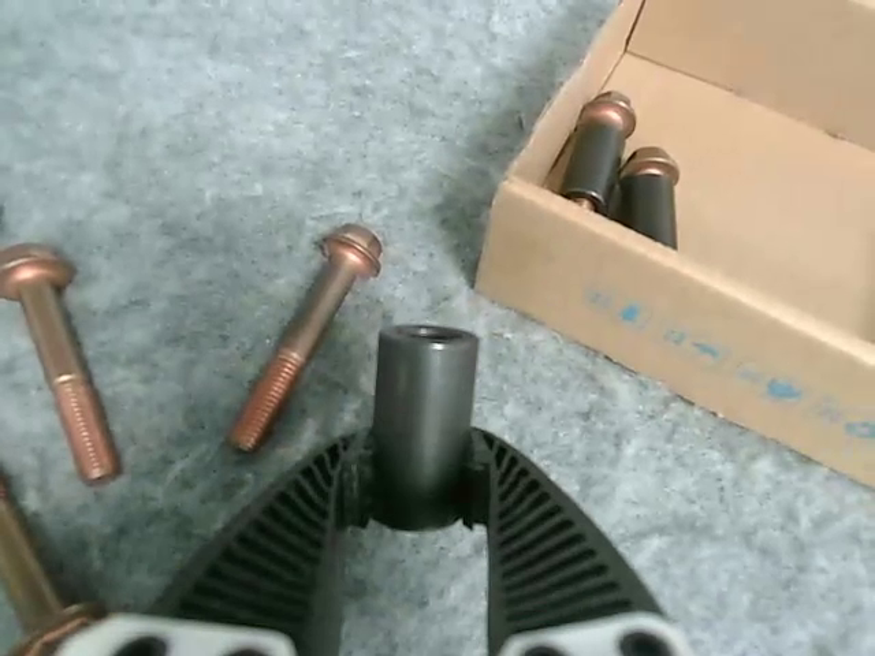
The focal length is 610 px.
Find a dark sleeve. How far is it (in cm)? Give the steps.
Location: (424, 405)
Edge pixels: (374, 424), (469, 430)
Apparent span = √((469 − 374)² + (430 − 424)²) = 95 px
Physical span ≈ 1.9 cm
Depth = focal length × physical span / apparent span = 610 × 1.9 / 95 = 12.2 cm
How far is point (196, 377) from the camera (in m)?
0.176
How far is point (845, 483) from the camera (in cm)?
18.0
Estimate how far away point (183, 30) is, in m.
0.245
